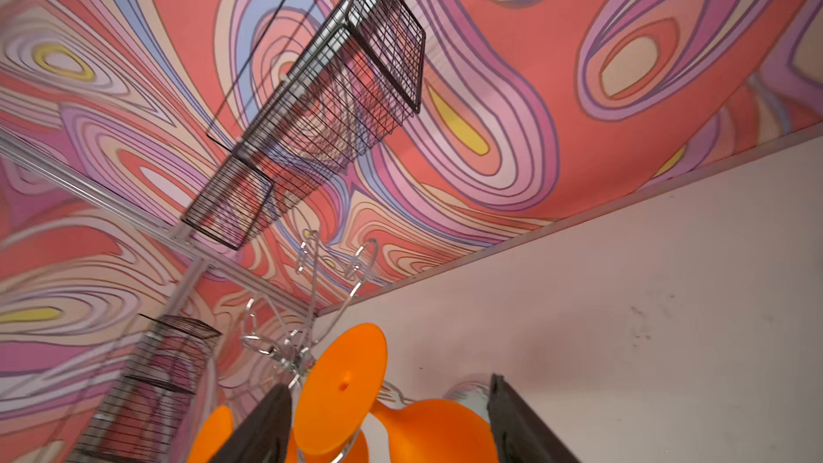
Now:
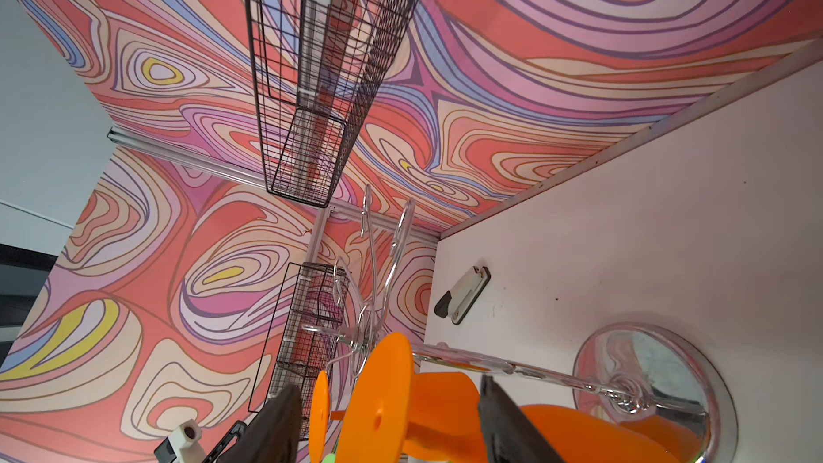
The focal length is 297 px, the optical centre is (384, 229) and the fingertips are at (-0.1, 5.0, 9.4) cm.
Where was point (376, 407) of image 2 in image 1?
[341, 377]
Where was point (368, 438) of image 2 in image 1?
[334, 398]
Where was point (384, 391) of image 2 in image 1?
[351, 365]
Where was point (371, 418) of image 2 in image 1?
[335, 384]
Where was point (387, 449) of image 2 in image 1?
[359, 404]
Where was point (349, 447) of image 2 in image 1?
[315, 406]
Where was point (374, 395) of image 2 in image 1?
[339, 369]
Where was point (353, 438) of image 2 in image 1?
[319, 399]
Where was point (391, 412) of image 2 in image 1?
[361, 378]
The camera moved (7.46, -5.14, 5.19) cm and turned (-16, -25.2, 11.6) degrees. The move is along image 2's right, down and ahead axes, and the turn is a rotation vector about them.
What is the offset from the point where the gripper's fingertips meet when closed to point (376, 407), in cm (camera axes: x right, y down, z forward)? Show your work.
Same point in image 1: (341, 377)
Lens distortion: small
Without the rotation = (341, 377) rotated by (16, 25.2, -11.6) degrees = (494, 280)
Disparity in y = 280 - 407 = -127 px
Pixels from centre = 280 - 229 = 51 px
Depth = (focal length * move down - pixels from centre * move ahead) / disparity = (297 * (-5.14) - 51 * 5.19) / (-127) = (-1526.58 - 264.69) / (-127) = -1791.27 / (-127) = 14.1 cm
Right of the camera: about -0.4 cm
Down from the camera: about 7.9 cm
From the fingertips = (right, down, depth) - fingertips = (-0.4, 7.9, 14.1) - (-0.1, 5.0, 9.4) = (-0.3, 2.9, 4.7) cm
Between the fingers? no
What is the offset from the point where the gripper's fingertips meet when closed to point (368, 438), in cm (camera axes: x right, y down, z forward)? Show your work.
Same point in image 1: (334, 398)
Lens distortion: small
Without the rotation = (334, 398) rotated by (16, 25.2, -11.6) degrees = (491, 298)
Disparity in y = 298 - 438 = -140 px
Pixels from centre = 298 - 229 = 69 px
Depth = (focal length * move down - pixels from centre * move ahead) / disparity = (297 * (-5.14) - 69 * 5.19) / (-140) = (-1526.58 - 358.11) / (-140) = -1884.69 / (-140) = 13.5 cm
Right of the camera: about -0.7 cm
Down from the camera: about 8.9 cm
From the fingertips = (right, down, depth) - fingertips = (-0.7, 8.9, 13.5) - (-0.1, 5.0, 9.4) = (-0.6, 3.9, 4.1) cm
Between the fingers? no
